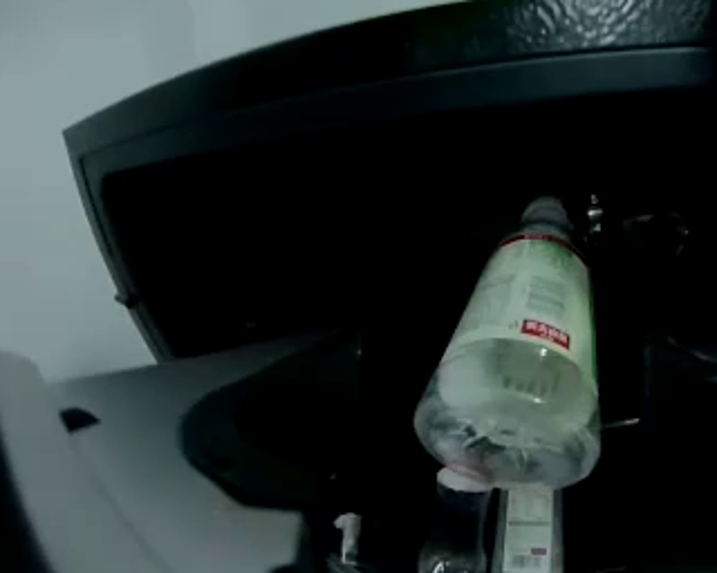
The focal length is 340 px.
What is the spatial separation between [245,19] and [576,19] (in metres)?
0.561

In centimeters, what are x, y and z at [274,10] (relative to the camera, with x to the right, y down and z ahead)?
(-16.0, -38.6, 41.9)

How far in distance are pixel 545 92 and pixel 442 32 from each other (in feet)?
0.123

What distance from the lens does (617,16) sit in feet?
0.178

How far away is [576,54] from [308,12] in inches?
18.96

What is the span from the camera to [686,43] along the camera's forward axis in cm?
4.8

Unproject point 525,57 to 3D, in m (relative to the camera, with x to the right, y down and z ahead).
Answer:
(0.044, -0.065, 0.074)

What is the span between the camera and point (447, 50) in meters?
0.082

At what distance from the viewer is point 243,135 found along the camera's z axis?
0.130 metres

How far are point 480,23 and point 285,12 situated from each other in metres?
0.486

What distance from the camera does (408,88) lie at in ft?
0.308

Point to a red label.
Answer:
[547,334]

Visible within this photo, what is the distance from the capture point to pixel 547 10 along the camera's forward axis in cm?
6.3

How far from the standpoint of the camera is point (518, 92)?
3.15 inches

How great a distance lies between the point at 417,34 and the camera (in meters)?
0.083
